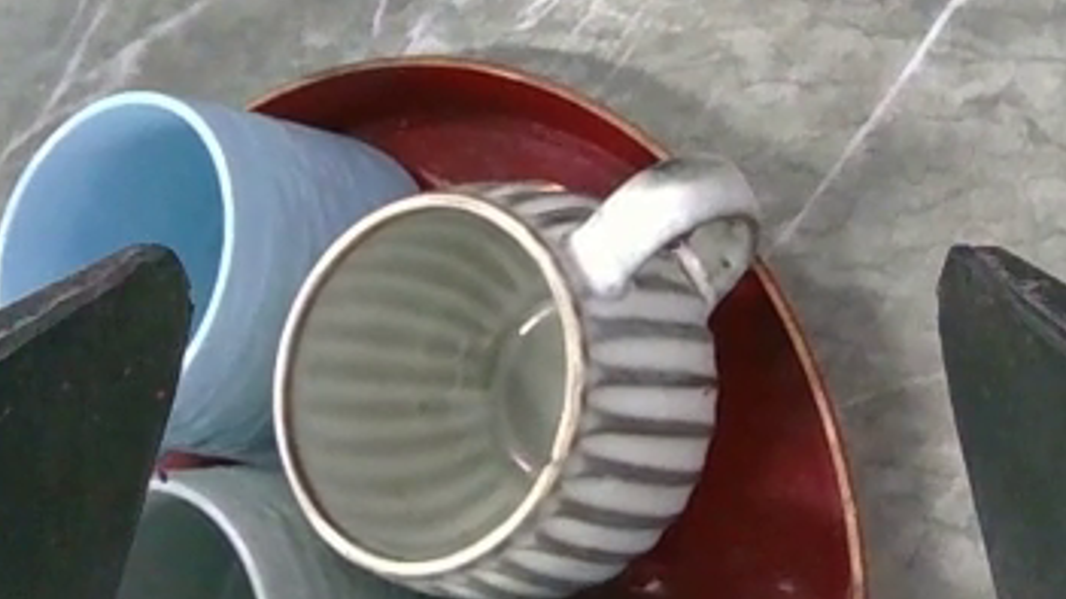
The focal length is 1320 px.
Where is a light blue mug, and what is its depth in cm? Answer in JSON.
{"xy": [232, 186], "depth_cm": 33.1}
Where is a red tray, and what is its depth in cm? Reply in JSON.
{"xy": [751, 576], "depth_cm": 33.0}
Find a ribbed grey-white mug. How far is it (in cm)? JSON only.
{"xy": [493, 372], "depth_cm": 35.9}
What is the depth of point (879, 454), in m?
0.328
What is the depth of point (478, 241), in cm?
32.1
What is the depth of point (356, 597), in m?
0.309
